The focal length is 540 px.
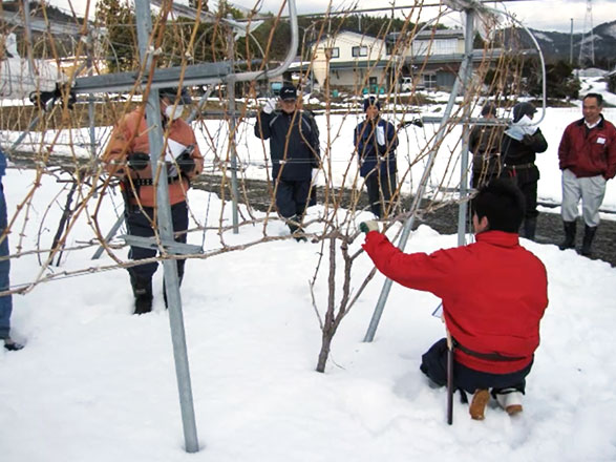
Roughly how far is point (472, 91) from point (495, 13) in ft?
2.60

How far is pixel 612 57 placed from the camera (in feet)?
201

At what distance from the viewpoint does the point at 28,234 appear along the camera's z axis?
5960 mm

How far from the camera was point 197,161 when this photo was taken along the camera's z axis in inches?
142

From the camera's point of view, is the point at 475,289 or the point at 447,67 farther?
the point at 447,67

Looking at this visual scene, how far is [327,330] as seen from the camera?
2924 mm

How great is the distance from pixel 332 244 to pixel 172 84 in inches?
51.6

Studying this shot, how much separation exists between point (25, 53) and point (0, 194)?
0.87 metres

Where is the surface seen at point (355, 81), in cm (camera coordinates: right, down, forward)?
(23, -72, 261)

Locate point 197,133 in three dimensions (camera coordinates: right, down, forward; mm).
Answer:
(-2876, -2534, 14179)

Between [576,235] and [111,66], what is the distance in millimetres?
5376

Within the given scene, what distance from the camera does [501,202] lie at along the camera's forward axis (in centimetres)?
252

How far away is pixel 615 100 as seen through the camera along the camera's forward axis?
2733cm

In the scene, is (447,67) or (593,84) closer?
(447,67)

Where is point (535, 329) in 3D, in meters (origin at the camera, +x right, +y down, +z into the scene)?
(1.08, 0.47, 2.59)

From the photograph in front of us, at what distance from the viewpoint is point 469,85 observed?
3.37 meters

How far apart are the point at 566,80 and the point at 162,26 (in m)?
29.7

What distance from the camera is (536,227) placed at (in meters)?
6.81

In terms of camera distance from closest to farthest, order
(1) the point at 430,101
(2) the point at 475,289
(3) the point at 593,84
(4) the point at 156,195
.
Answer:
(4) the point at 156,195, (2) the point at 475,289, (1) the point at 430,101, (3) the point at 593,84

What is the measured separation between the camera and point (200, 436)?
95.1 inches

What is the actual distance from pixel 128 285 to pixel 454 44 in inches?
135

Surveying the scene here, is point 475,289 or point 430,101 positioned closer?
point 475,289

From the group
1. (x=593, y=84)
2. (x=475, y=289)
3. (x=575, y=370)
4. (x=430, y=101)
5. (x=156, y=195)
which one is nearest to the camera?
(x=156, y=195)
